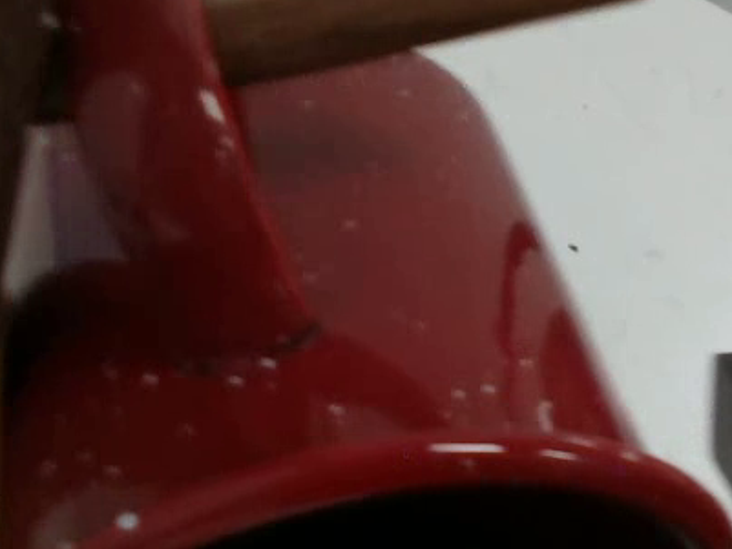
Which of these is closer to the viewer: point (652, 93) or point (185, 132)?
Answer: point (185, 132)
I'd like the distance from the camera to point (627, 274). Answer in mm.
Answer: 353 mm
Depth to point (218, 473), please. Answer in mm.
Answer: 104 mm
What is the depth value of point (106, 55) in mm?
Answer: 108 mm
